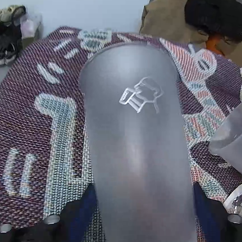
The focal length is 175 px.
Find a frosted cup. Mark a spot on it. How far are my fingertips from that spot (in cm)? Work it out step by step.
Where the fingertips would meet: pixel (143, 186), depth ≈ 13.1 cm
Frosted cup: pixel (137, 157), depth ≈ 9.7 cm
Forward = object depth − fingertip depth = 9.7 − 13.1 = -3.4 cm
Right of the fingertips ≈ -0.3 cm
Down from the fingertips ≈ -2.5 cm
Total distance = √(forward² + right² + down²) = √((-3.4)² + (-0.3)² + (-2.5)²) = 4.2 cm
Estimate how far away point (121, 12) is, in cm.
112.9
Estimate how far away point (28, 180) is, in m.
0.115
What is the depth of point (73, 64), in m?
0.171
